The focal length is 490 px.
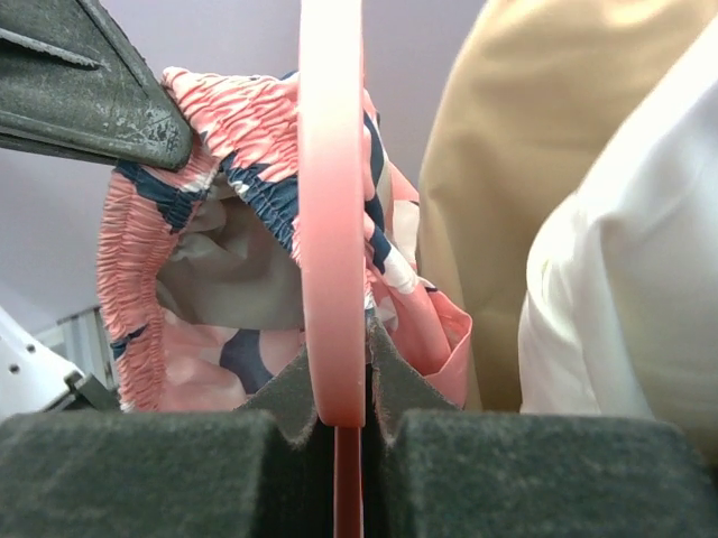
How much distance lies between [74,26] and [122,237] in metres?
0.061

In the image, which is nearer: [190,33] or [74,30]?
[74,30]

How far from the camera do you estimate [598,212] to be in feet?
0.352

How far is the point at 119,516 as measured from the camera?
30 millimetres

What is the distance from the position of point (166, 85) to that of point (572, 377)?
151mm

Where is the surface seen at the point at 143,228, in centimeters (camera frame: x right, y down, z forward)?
(-6.7, -1.3, 15.1)

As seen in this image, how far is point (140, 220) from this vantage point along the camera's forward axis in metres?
0.150

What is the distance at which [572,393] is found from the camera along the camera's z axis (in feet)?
0.495

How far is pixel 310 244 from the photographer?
0.222 ft

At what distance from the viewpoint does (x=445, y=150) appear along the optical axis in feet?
0.559

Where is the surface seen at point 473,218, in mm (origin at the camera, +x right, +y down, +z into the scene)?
(42, -19, 179)

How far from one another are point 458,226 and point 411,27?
569 mm

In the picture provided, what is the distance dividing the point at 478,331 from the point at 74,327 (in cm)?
62.2

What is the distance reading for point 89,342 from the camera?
2.056 ft

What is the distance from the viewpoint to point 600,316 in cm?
12.7

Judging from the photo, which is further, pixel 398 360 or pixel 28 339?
pixel 28 339

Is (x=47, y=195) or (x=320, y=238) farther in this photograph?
(x=47, y=195)
